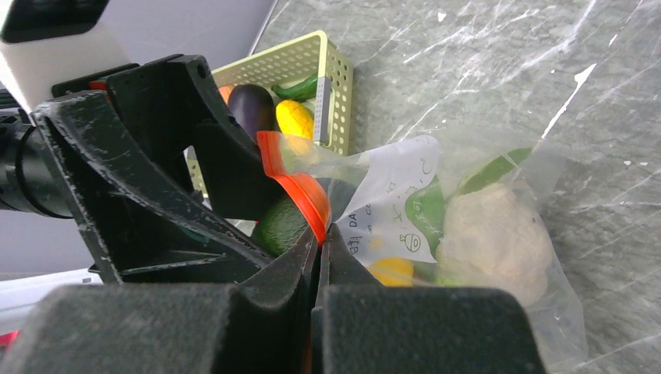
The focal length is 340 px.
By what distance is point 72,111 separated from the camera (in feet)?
0.385

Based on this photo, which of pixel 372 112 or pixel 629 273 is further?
pixel 372 112

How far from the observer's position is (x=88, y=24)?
146mm

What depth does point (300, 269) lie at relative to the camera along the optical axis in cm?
8.9

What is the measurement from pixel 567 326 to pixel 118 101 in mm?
373

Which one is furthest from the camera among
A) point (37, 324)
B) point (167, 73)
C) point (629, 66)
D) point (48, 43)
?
point (629, 66)

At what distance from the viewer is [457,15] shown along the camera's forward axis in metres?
0.406

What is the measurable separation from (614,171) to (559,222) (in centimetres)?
6.3

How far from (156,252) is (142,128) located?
0.196 ft

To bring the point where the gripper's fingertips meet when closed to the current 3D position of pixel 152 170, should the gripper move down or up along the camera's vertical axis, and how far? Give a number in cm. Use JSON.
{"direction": "up", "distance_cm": 2.5}

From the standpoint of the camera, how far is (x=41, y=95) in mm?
132

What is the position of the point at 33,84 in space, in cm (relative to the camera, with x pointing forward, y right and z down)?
(12.9, -11.7, -3.9)

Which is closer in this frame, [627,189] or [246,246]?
[246,246]

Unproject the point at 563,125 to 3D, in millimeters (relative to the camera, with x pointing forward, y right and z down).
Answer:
(325, 220, -58)

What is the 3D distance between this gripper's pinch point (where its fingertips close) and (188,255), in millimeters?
64

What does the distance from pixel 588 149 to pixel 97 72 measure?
1.238 feet

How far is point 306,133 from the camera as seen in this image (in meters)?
0.468

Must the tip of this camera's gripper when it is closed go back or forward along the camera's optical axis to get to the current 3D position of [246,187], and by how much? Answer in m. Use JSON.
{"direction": "forward", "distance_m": 0.055}

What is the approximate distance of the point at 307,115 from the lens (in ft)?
1.617

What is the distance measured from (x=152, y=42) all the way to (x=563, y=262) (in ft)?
2.193

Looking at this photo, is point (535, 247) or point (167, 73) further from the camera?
point (535, 247)

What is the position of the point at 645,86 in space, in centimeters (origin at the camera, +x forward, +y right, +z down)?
(29.3, 27.1, -8.6)

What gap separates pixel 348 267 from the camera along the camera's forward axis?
0.091 meters

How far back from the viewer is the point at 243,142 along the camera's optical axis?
0.638 ft

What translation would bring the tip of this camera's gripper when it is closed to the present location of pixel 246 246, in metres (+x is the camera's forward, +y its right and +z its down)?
(0.002, -0.035, 0.009)

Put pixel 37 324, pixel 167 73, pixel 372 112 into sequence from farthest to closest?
pixel 372 112 → pixel 167 73 → pixel 37 324

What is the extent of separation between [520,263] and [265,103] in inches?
15.95
